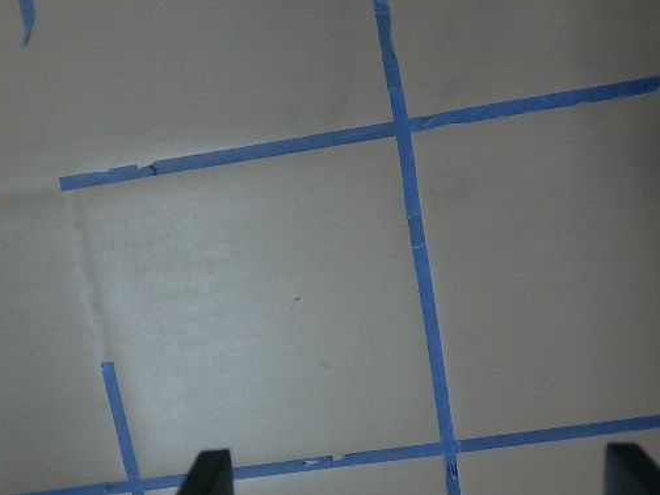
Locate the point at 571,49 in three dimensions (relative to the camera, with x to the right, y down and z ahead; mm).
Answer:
(161, -132, 396)

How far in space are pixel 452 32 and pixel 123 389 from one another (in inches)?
13.97

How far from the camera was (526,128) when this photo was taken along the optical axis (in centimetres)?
40.8

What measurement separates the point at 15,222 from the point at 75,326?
8.8cm

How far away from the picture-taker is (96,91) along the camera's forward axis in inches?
17.28

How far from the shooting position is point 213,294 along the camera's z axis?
456mm

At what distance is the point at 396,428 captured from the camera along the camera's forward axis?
45.8 cm

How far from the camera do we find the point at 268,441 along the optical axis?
472 millimetres

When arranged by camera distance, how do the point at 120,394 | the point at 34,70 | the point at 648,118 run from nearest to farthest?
the point at 648,118
the point at 34,70
the point at 120,394

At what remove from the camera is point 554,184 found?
1.354 ft

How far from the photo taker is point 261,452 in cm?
47.3

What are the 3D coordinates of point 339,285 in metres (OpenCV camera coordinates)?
(0.007, 0.028, 0.443)

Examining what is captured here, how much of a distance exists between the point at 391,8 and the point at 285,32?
74 millimetres

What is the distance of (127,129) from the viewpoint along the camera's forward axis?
44.1 cm

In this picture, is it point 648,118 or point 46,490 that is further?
point 46,490

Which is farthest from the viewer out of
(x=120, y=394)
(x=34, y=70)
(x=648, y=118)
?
(x=120, y=394)

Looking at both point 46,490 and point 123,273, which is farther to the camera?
point 46,490

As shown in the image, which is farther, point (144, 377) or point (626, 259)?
point (144, 377)

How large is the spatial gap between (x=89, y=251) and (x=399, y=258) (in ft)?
0.746

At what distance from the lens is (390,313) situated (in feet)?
1.452

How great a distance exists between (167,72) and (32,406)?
277mm

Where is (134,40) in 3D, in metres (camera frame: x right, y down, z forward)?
(-0.135, -0.143, 0.429)

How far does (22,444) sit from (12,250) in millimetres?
156
